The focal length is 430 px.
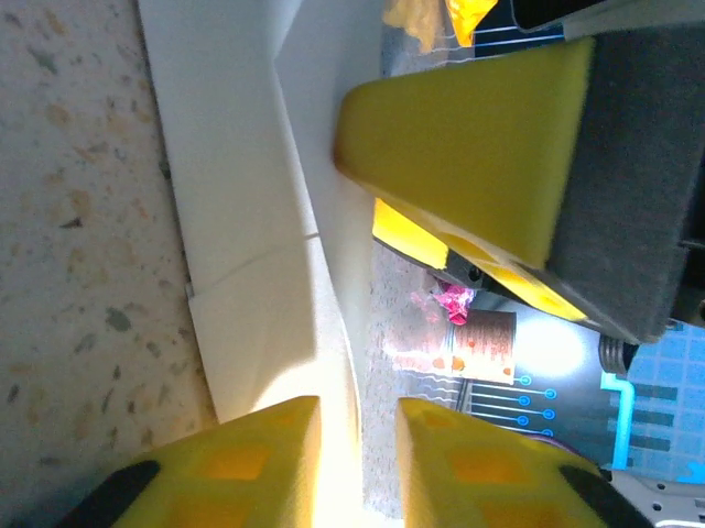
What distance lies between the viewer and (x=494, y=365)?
0.424m

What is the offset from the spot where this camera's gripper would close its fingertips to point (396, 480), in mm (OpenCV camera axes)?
(24, 91, 153)

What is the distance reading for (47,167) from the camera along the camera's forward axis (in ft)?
0.179

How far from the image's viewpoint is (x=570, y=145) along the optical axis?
6.2 cm

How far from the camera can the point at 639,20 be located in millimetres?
120

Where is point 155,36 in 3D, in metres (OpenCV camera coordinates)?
(-0.032, -0.037, 0.070)

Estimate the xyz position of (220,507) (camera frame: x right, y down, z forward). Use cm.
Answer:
(-1.8, 3.4, 5.8)

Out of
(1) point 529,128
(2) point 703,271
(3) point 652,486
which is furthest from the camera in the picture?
(3) point 652,486

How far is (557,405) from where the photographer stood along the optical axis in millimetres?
677

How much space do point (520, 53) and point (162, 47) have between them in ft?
0.188

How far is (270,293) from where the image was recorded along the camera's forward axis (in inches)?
3.91

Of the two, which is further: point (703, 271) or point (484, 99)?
point (703, 271)

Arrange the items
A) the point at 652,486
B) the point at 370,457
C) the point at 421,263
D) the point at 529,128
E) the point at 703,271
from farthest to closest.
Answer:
the point at 652,486, the point at 370,457, the point at 421,263, the point at 703,271, the point at 529,128

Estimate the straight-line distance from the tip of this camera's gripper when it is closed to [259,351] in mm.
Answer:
27

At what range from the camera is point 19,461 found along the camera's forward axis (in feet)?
0.174

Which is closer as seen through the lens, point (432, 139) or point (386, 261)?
point (432, 139)

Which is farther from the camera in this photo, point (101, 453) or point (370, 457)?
point (370, 457)

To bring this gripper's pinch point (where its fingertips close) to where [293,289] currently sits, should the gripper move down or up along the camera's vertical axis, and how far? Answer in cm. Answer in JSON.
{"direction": "up", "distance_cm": 2.8}

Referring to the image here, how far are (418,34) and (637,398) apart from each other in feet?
2.027

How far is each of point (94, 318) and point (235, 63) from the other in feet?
0.179

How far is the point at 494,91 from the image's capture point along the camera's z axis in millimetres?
63

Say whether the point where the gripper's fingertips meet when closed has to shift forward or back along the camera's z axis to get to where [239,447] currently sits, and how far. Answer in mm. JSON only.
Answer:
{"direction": "back", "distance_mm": 22}

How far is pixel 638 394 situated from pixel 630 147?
69.0 centimetres

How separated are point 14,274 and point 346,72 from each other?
7.7 centimetres

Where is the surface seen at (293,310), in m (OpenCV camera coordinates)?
(-0.015, 0.012, 0.107)

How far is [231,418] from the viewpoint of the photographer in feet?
0.303
